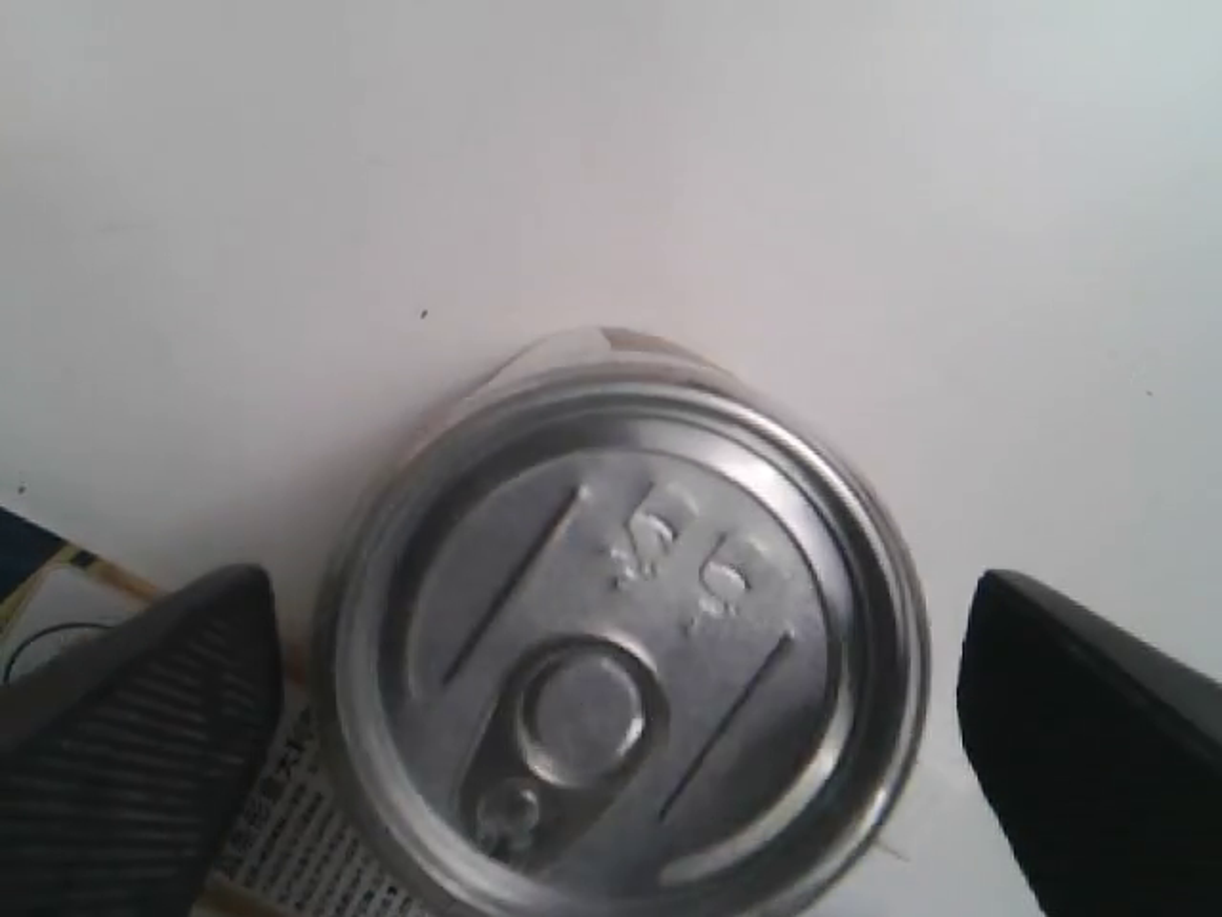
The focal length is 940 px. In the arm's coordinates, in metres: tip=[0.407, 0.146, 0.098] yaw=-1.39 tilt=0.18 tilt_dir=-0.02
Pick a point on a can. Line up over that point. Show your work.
Can: at (621, 677)
Spot straight below the gripper: (620, 685)
Gap right in the picture ≈ -0.001 m
Gap up in the picture ≈ 0.006 m
Picture right, in the arm's axes = (cos(yaw), sin(yaw)) = (cos(-1.39), sin(-1.39)) = (0.180, -0.984)
Picture up, in the arm's axes = (-sin(yaw), cos(yaw)) = (0.984, 0.180)
Move = gap right × picture right + gap up × picture up = -0.001 × (0.180, -0.984) + 0.006 × (0.984, 0.180) = (0.006, 0.002) m
Target = tip + move = (0.407, 0.146) + (0.006, 0.002) = (0.413, 0.148) m
Distance to move = √(0.006² + 0.002²) = 0.006 m
Lined up already (within 0.02 m)? 0.006 < 0.02, so yes
